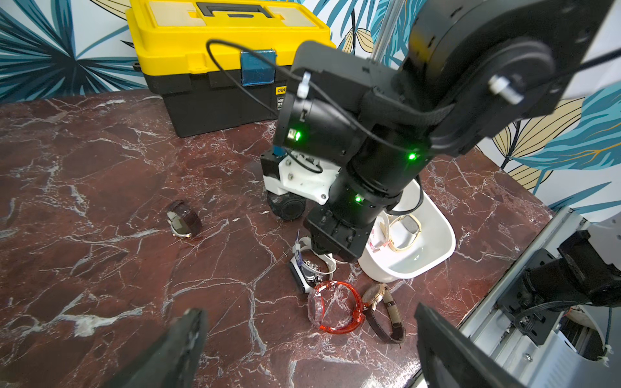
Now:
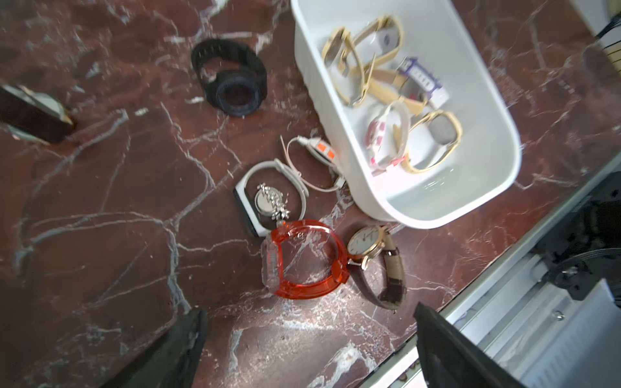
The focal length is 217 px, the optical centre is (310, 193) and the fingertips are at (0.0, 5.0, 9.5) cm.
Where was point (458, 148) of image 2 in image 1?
[422, 234]
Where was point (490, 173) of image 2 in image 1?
[442, 245]
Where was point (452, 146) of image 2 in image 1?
[417, 233]
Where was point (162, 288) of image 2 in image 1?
[245, 328]
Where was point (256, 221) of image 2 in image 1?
[304, 281]
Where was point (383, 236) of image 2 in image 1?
[382, 289]
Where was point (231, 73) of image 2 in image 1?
[290, 198]
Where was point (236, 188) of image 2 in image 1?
[291, 261]
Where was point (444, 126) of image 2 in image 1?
[411, 222]
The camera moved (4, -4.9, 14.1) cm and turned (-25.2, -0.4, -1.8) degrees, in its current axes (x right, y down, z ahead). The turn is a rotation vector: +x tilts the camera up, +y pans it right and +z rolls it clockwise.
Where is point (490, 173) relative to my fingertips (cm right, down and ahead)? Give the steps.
Match in image 1: (442, 245)
Lens distortion: small
Without the rotation = (442, 245) rotated by (25.2, 0.4, 1.8) degrees = (442, 152)
Disparity in x = 442 - 490 = -48 px
Pixels from centre = 442 - 310 = 132 px
Depth = (focal length · move right - pixels from centre · move ahead) / disparity = (217 · 4 - 132 · 14.1) / (-48) = (868 - 1861.2) / (-48) = -993.2 / (-48) = 20.7 cm
Right of the camera = (x - centre x) · depth / focal length = (490 - 310) · 20.7 / 217 = 17.2 cm
Down from the camera = (y - centre y) · depth / focal length = (173 - 193) · 20.7 / 217 = -1.9 cm
From the fingertips = (right, down, depth) - fingertips = (17.2, -1.9, 20.7) - (0.0, 5.0, 9.5) = (17.2, -6.9, 11.2) cm
Would closing now pinch that exact spot? no
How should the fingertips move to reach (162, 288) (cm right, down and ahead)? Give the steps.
Match in image 1: (245, 328)
Lens distortion: small
Without the rotation = (245, 328) rotated by (25.2, 0.4, 1.8) degrees = (254, 217)
Disparity in x = 254 - 162 = 92 px
Pixels from centre = 254 - 310 = -56 px
Depth = (focal length · move right - pixels from centre · move ahead) / disparity = (217 · 4 - (-56) · 14.1) / 92 = (868 - (-789.6)) / 92 = 1657.6 / 92 = 18.0 cm
Right of the camera ≈ -12.3 cm
Down from the camera ≈ 7.4 cm
From the fingertips = (right, down, depth) - fingertips = (-12.3, 7.4, 18.0) - (0.0, 5.0, 9.5) = (-12.3, 2.4, 8.5) cm
Would closing now pinch that exact spot? no
